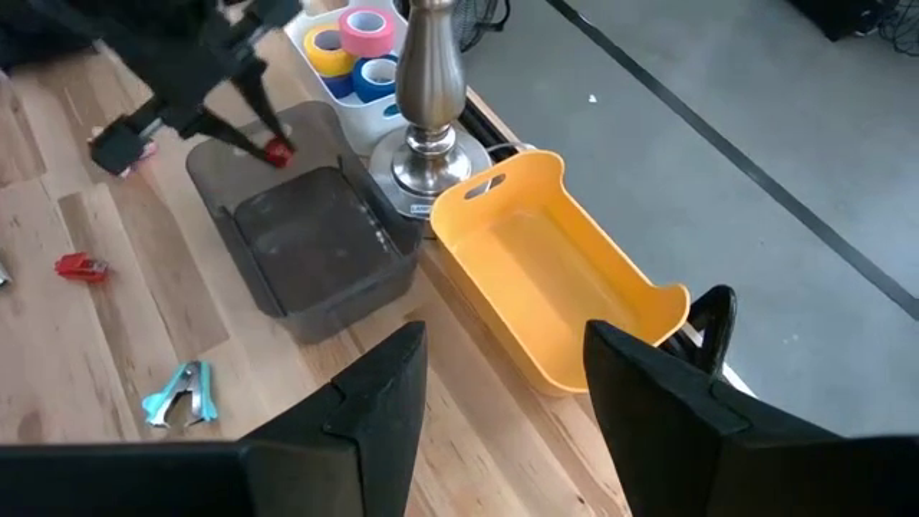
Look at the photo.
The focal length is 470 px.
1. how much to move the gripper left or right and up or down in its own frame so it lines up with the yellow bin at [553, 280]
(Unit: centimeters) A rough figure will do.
Right 7 centimeters; down 12 centimeters.
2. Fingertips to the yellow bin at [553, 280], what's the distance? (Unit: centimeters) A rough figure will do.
Roughly 35 centimeters.
